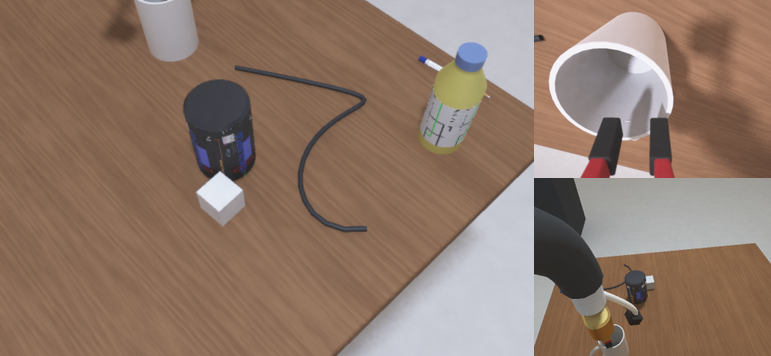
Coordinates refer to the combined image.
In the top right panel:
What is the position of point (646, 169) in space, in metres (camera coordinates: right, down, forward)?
(-0.013, 0.184, 0.334)

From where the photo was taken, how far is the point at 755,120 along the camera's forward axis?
0.236 m

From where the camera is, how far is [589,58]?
0.130m

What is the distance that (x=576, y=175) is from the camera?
1900 mm

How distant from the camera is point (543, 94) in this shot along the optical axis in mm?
220

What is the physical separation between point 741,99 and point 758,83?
0.101ft

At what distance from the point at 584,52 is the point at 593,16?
6.9 centimetres

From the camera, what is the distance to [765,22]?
0.507 ft

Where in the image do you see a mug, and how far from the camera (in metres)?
[615,77], 0.168 metres

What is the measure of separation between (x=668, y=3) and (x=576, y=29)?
0.105 metres

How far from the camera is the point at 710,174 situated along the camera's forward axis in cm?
33.5

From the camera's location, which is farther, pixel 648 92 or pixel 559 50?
pixel 559 50

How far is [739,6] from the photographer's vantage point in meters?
0.147

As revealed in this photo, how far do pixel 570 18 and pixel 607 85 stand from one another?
0.085 metres

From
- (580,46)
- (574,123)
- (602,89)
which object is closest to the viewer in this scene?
(580,46)

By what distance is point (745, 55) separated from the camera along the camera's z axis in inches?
6.93

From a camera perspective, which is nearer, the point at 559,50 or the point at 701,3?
the point at 701,3

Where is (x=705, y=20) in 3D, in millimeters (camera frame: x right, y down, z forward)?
(56, -72, 156)
